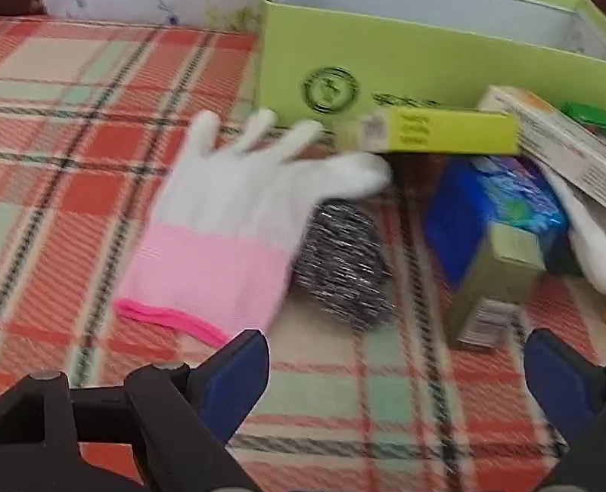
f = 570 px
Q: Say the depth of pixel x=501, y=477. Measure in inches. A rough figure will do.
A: About 8in.
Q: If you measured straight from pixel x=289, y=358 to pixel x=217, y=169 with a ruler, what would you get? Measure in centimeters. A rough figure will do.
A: About 12cm.
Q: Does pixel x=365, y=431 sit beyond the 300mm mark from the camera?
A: Nope.
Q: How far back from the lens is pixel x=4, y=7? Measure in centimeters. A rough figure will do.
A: About 47cm.
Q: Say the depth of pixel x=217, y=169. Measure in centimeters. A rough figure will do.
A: About 31cm.
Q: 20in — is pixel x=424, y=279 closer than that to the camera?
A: Yep.
